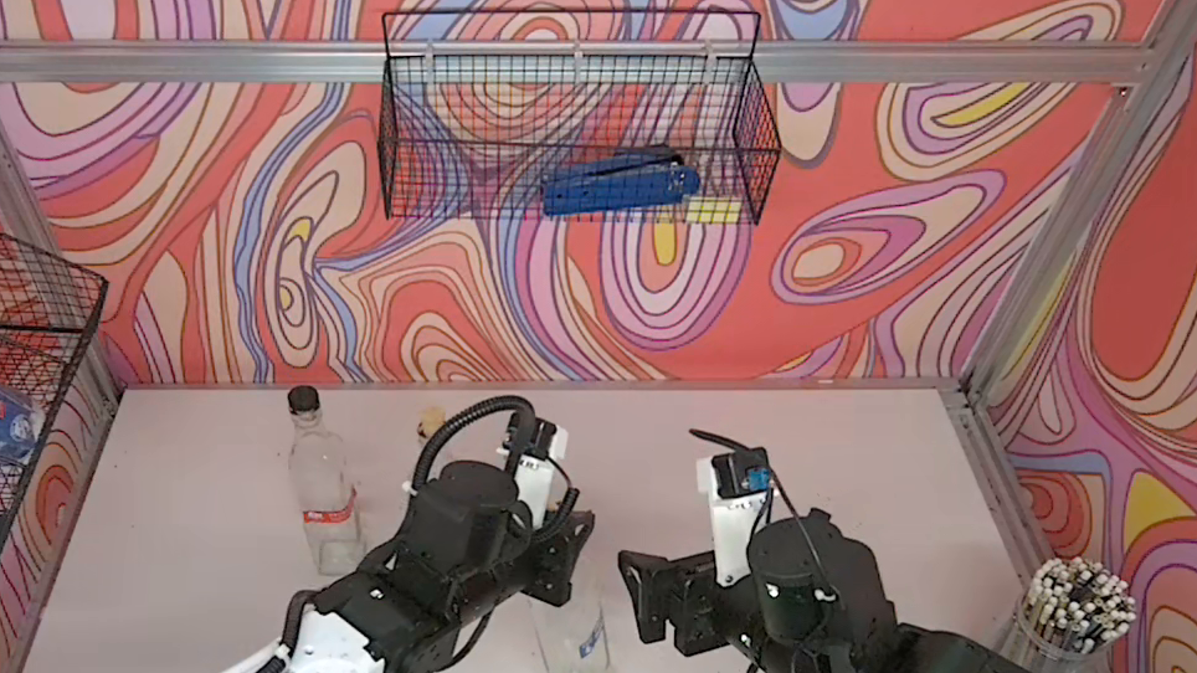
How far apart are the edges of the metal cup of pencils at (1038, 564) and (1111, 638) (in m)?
0.082
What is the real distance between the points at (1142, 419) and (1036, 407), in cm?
20.4
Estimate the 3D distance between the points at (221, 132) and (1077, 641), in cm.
98.3
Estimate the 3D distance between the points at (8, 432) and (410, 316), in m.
0.537
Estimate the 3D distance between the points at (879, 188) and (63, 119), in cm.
90.0
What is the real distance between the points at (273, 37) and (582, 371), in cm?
57.2
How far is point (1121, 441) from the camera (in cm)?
98.6
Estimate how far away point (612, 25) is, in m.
0.917
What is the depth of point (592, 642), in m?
0.850
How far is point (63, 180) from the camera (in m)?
1.018
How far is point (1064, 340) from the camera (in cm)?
108.7
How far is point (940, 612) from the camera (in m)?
1.034
